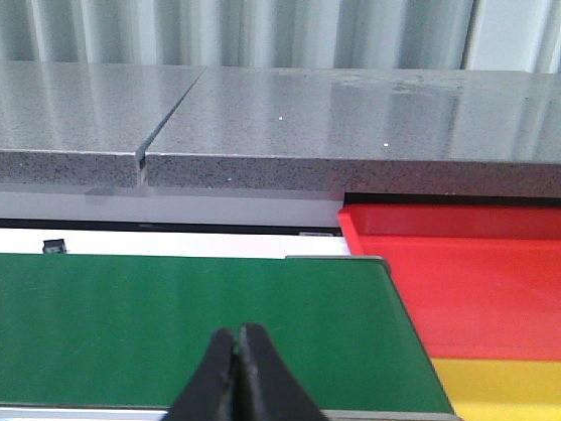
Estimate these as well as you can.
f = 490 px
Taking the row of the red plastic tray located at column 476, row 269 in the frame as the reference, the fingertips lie below it.
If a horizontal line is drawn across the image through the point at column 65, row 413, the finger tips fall above it.
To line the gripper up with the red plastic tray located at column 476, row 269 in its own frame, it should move 234 millimetres to the right and 140 millimetres down.
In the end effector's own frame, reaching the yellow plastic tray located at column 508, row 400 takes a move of 178 millimetres to the right, 153 millimetres down and 177 millimetres forward.
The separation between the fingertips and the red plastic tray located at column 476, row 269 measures 447 millimetres.
